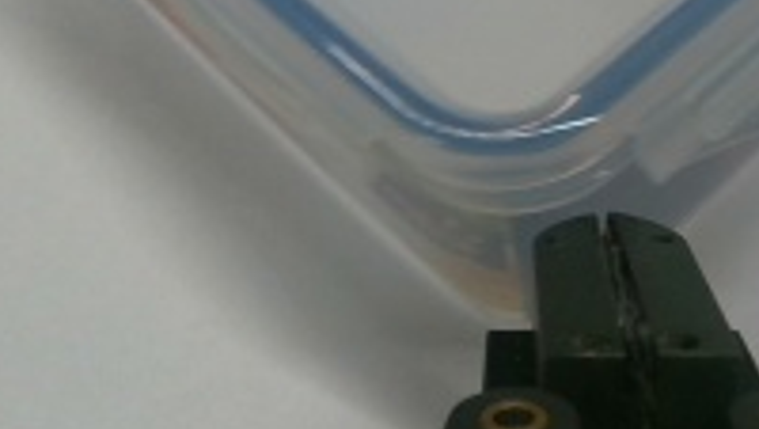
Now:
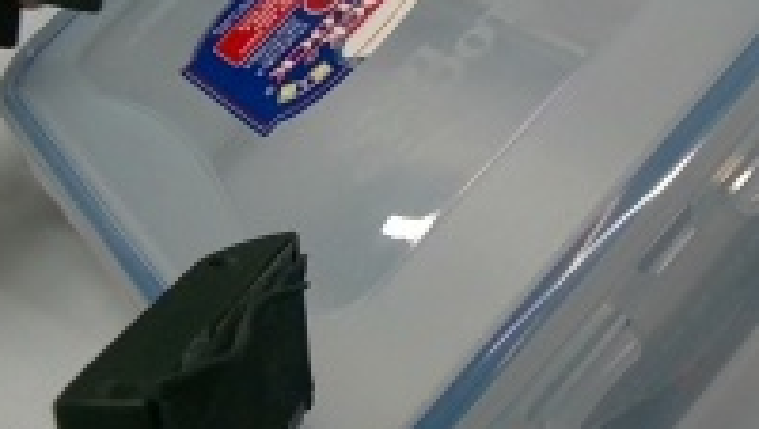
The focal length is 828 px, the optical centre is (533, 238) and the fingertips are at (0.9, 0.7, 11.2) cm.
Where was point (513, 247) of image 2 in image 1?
out of view
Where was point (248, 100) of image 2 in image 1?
out of view
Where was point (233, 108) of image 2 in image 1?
out of view
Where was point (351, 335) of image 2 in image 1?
out of view
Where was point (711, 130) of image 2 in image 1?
out of view
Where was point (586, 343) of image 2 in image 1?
[756, 45]
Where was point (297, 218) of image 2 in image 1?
out of view
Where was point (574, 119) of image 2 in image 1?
out of view
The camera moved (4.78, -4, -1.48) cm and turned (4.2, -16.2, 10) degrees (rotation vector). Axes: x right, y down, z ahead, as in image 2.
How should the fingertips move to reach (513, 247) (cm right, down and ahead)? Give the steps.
In image 1: out of view, so can't triangulate
Estimated depth ≈ 12.0 cm
Right of the camera = (x - centre x) · depth / focal length = (513 - 533) · 12.0 / 828 = -0.3 cm
Down from the camera = (y - centre y) · depth / focal length = (247 - 238) · 12.0 / 828 = 0.1 cm
Offset = (right, down, depth) - fingertips = (-0.3, 0.1, 12.0) - (0.9, 0.7, 11.2) = (-1.2, -0.6, 0.8) cm
Between the fingers? maybe
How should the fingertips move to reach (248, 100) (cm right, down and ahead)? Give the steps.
In image 1: out of view, so can't triangulate
Estimated depth ≈ 16.2 cm
Right of the camera = (x - centre x) · depth / focal length = (248 - 533) · 16.2 / 828 = -5.6 cm
Down from the camera = (y - centre y) · depth / focal length = (100 - 238) · 16.2 / 828 = -2.7 cm
Offset = (right, down, depth) - fingertips = (-5.6, -2.7, 16.2) - (0.9, 0.7, 11.2) = (-6.5, -3.4, 5.0) cm
Between the fingers? no
